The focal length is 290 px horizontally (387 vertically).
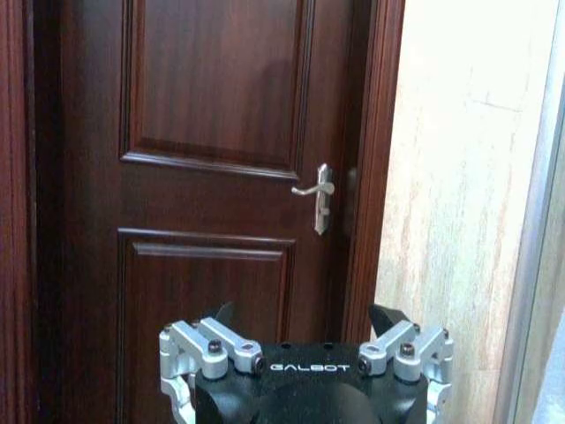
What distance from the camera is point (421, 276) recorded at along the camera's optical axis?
829 mm

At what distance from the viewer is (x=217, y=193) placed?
76.1 cm

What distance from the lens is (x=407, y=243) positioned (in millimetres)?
807

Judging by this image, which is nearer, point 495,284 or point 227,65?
point 227,65

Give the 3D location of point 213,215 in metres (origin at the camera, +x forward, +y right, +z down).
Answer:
(0.764, -0.194, 0.002)

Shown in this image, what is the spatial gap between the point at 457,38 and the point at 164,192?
0.832 metres

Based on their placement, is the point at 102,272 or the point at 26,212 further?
the point at 102,272

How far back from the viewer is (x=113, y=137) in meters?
0.689

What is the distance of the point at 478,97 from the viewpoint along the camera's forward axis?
81.2cm

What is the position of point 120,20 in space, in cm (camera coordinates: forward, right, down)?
(66.5, -38.4, -33.6)

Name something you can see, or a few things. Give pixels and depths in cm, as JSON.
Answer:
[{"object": "door", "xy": [212, 159], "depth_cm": 74.8}]

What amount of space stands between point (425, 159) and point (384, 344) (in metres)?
0.746

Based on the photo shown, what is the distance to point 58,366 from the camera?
0.695 meters

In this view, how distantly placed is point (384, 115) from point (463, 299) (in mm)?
504

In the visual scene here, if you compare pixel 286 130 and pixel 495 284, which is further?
pixel 495 284

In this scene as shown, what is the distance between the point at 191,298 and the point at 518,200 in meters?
0.997

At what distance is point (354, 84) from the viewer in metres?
0.772

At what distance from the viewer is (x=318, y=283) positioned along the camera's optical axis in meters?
0.856
